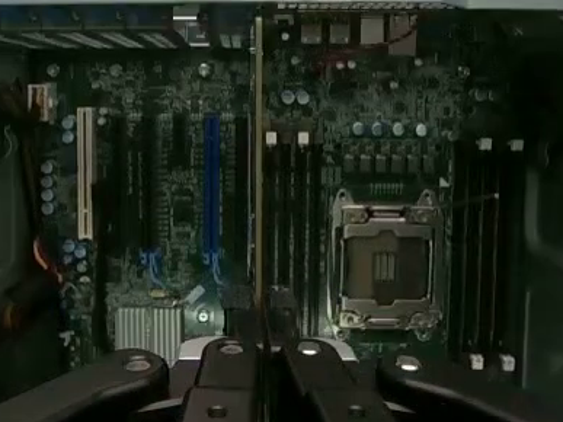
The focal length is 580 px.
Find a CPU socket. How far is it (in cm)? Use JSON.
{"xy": [387, 248], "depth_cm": 38.1}
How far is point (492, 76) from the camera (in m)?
0.378
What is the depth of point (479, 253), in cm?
38.1
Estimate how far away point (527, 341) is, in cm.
37.9
